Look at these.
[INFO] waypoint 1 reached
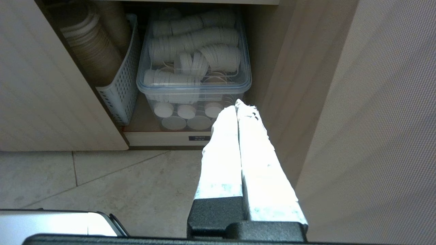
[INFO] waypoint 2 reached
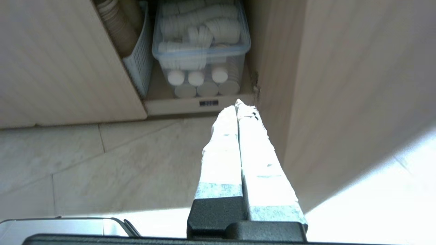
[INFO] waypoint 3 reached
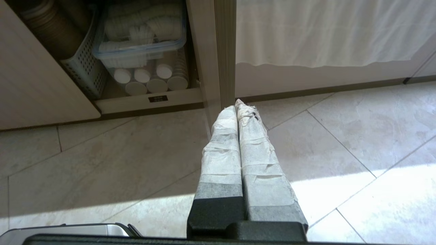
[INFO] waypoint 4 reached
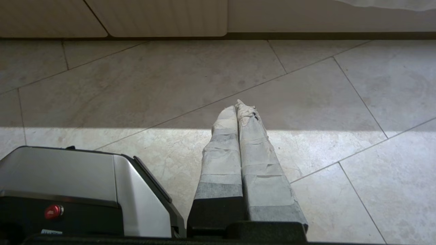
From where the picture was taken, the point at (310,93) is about 75.7 centimetres away.
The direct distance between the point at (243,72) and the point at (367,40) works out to 48.8 centimetres.
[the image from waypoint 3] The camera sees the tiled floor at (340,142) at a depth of 80.5 centimetres.
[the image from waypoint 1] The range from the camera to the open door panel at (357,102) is 24.0 centimetres.
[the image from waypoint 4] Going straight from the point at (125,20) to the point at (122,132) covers 37.0 centimetres.
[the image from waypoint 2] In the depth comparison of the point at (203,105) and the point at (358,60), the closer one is the point at (358,60).
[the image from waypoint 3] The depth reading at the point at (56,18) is 68.1 centimetres.
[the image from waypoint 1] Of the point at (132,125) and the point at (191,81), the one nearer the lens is the point at (191,81).
